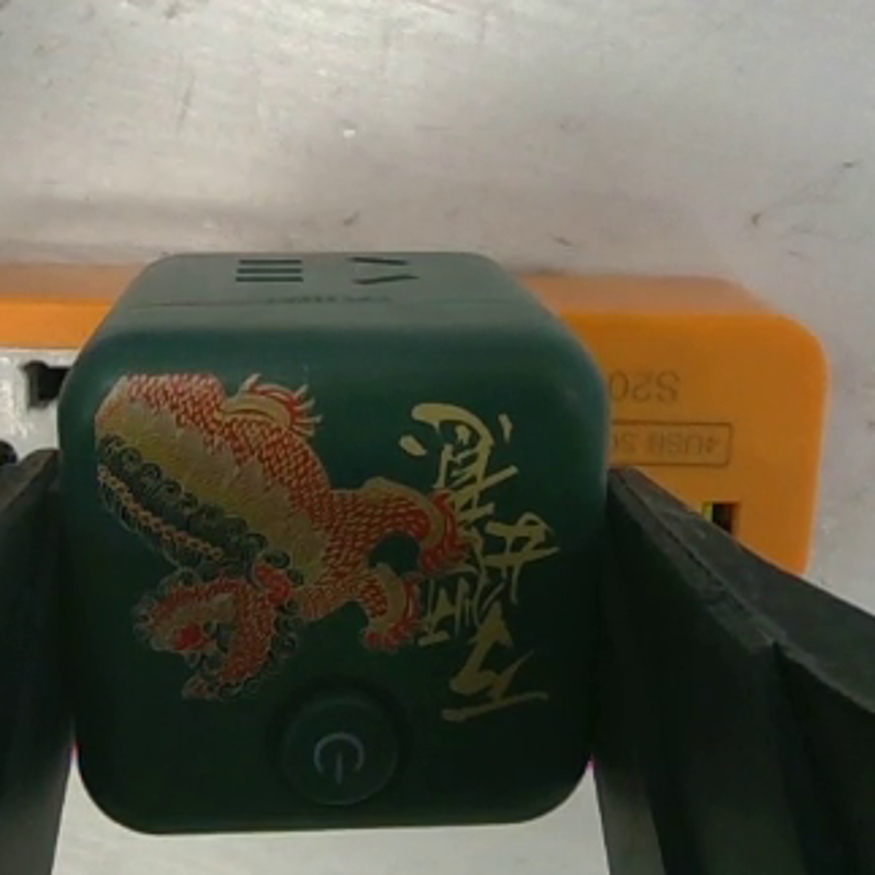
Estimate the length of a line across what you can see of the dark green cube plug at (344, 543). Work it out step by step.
Actual size: about 5.3 cm
Edges: (66, 543), (600, 543)
Size in pixels = 600 - 66 = 534 px
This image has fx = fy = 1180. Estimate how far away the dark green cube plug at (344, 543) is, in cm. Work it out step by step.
Depth = focal length * actual size / size in pixels = 1180 * 5.3 / 534 = 11.7 cm
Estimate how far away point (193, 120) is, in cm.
21.1
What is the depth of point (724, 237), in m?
0.207
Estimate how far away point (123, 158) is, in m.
0.213
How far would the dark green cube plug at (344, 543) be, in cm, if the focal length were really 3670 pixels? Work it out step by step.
Depth = focal length * actual size / size in pixels = 3670 * 5.3 / 534 = 36.4 cm
